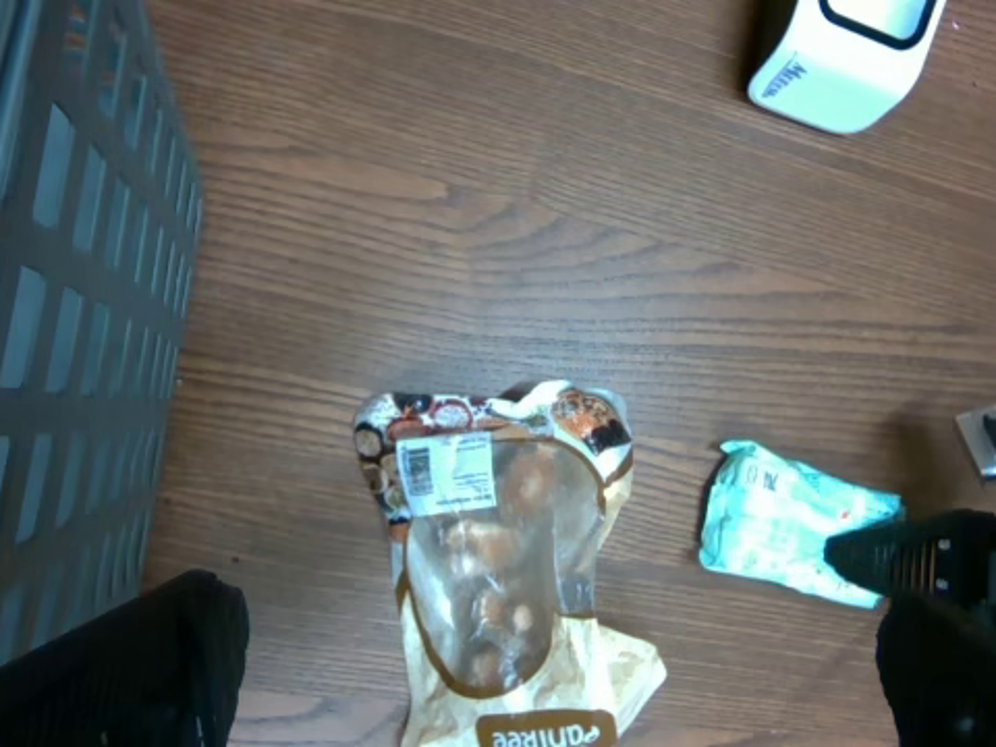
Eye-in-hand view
will need to grip the white barcode label seen at 445,463, how wide is it
Tell me briefly. Best guess: 4.6cm.
